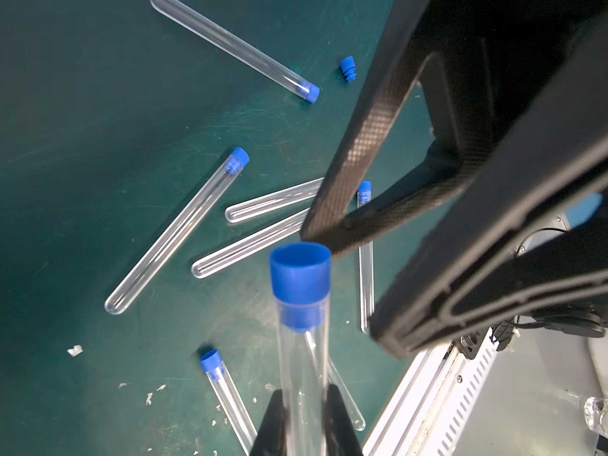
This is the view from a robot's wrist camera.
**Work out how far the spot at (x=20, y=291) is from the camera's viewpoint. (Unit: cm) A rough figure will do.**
16

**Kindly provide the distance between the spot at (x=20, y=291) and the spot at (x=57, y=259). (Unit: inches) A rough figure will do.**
1

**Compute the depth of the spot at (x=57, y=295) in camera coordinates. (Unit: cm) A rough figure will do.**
17

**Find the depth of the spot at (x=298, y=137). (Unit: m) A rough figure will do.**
0.27

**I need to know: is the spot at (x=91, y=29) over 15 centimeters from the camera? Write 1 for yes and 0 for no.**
1

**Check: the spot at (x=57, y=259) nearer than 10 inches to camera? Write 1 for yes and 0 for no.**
1

